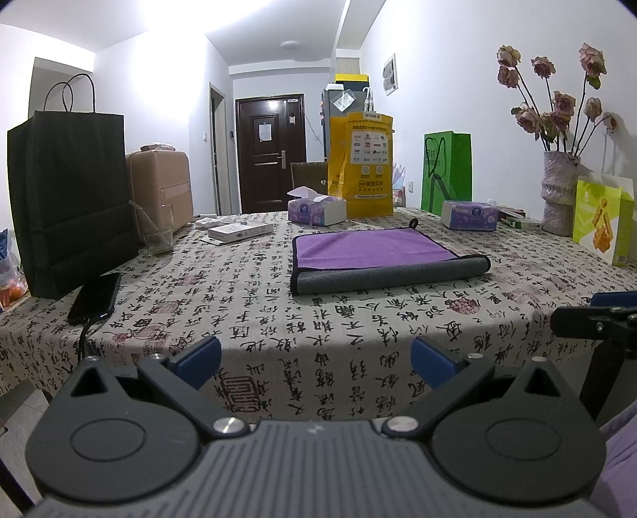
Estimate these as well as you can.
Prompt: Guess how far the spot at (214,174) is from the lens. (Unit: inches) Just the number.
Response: 151

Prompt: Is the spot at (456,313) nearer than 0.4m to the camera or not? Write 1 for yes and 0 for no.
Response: 1

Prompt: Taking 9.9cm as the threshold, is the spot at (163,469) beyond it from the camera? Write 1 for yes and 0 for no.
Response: 0

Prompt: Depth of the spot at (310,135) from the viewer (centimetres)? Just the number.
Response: 473

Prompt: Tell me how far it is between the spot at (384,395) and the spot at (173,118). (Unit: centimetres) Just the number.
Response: 328

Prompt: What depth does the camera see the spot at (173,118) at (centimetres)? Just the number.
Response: 260

